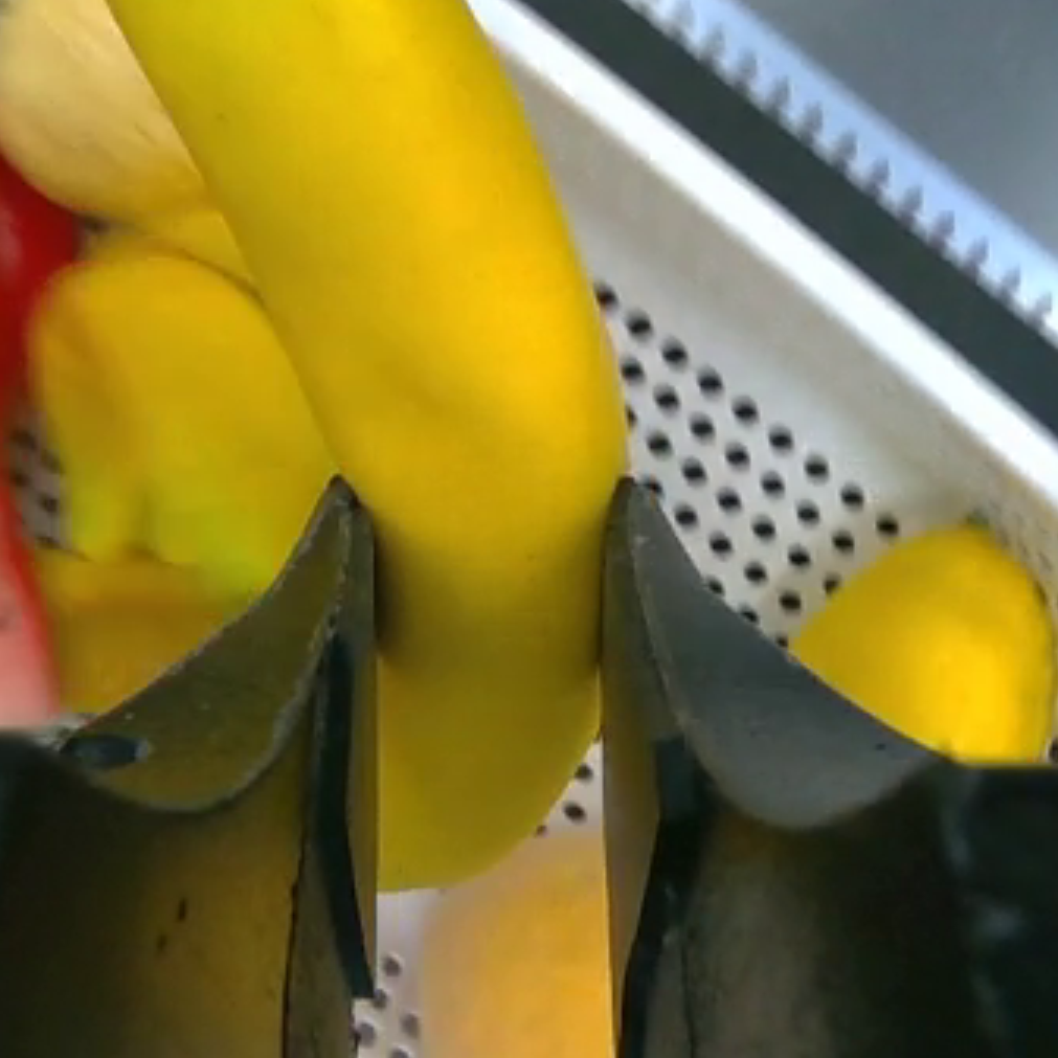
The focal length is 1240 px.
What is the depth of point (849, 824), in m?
0.042
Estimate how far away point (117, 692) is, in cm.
29.5
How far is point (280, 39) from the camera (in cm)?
11.4
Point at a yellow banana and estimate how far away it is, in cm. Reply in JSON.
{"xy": [362, 174], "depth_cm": 11.8}
